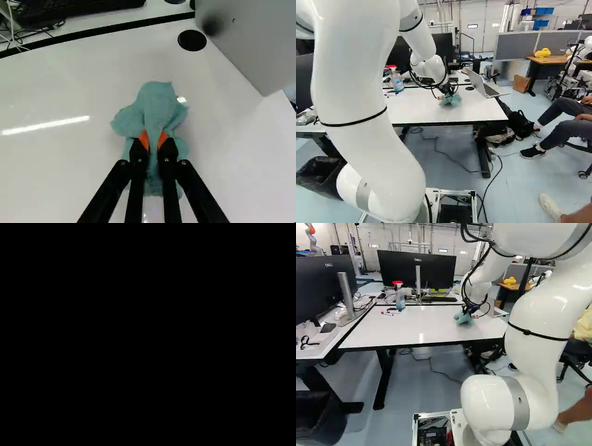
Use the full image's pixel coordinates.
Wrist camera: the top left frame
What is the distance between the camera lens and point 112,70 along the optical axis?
31.1cm

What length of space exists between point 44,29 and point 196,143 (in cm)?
58.4

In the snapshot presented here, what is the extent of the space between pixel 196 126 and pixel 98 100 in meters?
0.251

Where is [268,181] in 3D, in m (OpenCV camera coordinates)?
(0.240, 0.135, 0.218)

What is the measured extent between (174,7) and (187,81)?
301mm

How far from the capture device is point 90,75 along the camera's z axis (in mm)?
306

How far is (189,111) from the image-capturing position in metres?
0.271

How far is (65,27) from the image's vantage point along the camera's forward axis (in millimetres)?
362

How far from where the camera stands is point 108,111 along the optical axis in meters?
0.272

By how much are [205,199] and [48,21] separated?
2.004ft

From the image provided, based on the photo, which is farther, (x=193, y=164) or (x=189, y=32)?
(x=189, y=32)

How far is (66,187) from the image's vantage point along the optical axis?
8.64 inches

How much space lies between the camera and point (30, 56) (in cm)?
33.1

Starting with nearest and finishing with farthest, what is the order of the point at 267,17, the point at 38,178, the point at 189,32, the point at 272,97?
the point at 267,17
the point at 38,178
the point at 272,97
the point at 189,32

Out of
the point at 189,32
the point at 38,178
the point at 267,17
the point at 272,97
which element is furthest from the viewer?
the point at 189,32

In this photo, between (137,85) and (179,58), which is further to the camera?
(179,58)

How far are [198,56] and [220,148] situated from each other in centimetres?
26.0

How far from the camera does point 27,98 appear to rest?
0.939ft

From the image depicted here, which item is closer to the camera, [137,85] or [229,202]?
[229,202]

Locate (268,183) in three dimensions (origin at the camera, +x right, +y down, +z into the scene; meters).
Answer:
(0.240, 0.138, 0.217)

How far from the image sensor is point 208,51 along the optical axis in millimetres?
330

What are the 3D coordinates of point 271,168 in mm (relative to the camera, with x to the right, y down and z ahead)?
(253, 113, 225)

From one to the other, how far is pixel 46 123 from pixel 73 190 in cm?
17.1
